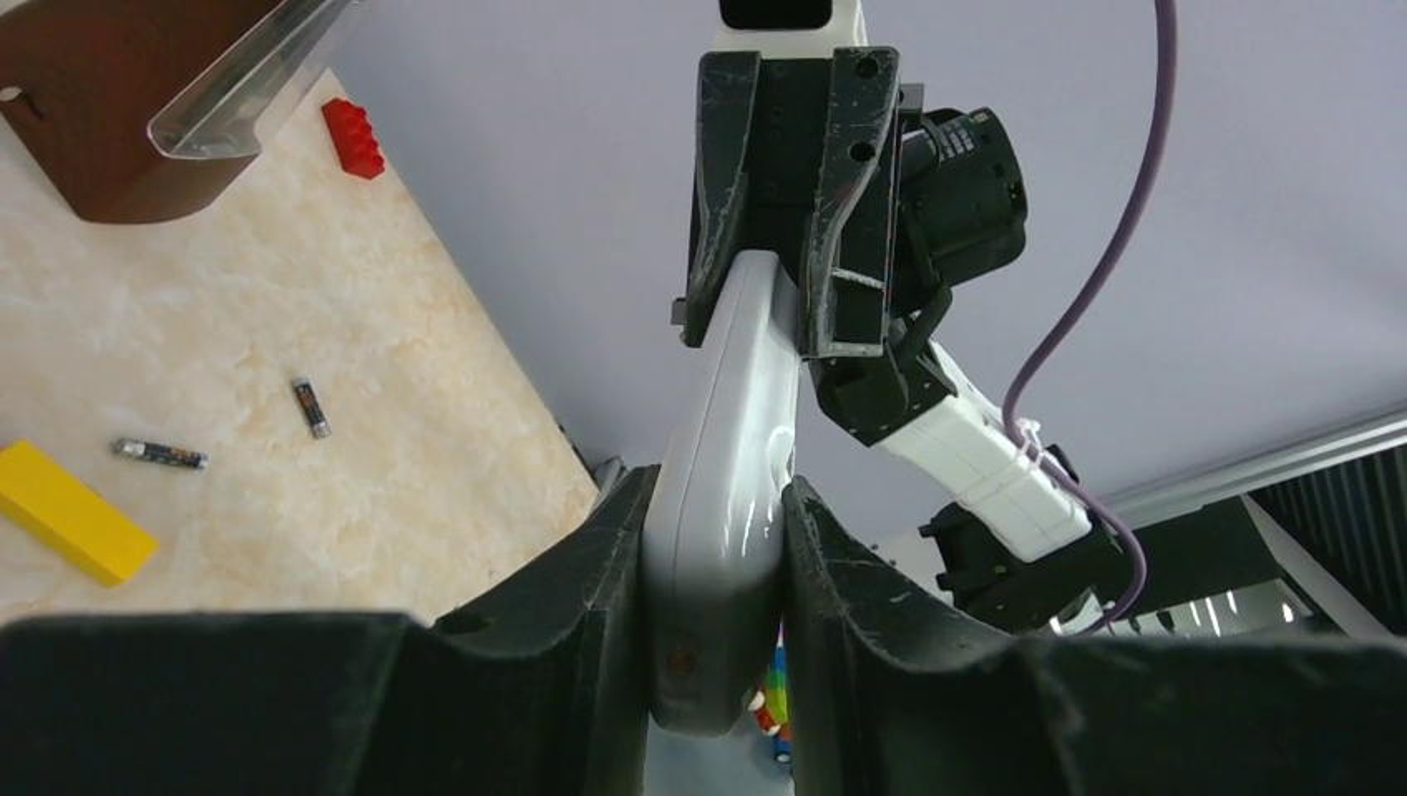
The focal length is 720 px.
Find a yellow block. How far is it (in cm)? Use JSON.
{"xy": [50, 504], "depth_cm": 32.2}
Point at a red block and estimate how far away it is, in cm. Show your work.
Location: (354, 140)
Edges: (339, 98), (368, 178)
Apparent size = sqrt((368 - 339)^2 + (178 - 98)^2) = 85 px
Physical size: about 7.3 cm
Distance = focal length * physical size / apparent size = 720 * 7.3 / 85 = 61.8 cm
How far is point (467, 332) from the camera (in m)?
0.70
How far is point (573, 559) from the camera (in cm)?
9.6
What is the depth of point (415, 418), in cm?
58.7
